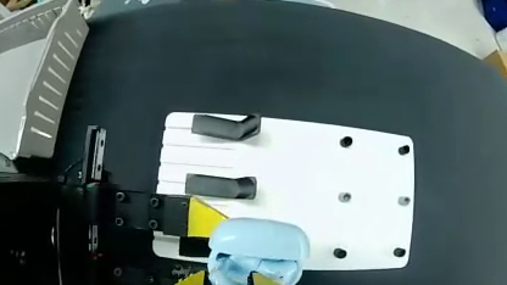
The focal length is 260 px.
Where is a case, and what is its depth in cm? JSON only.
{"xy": [258, 242], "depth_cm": 11.1}
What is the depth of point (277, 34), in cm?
29.3
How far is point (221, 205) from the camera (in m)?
0.26
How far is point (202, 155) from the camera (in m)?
0.27
